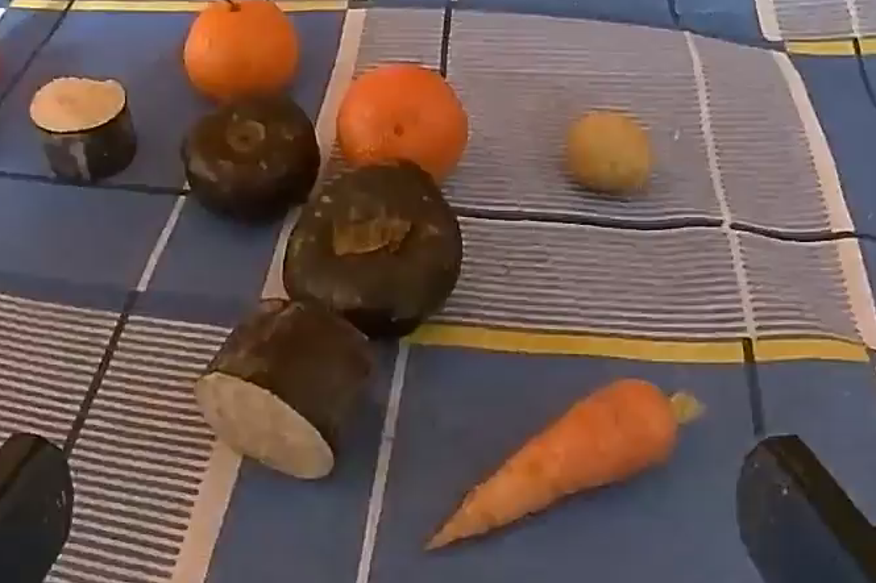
To get rid of the tan round fruit @ (606,144) with a single half-width crop, which side should I cut away, right or left? Right.
Looking at this photo directly, which side of the picture is the tan round fruit @ (606,144) on, left or right? Right.
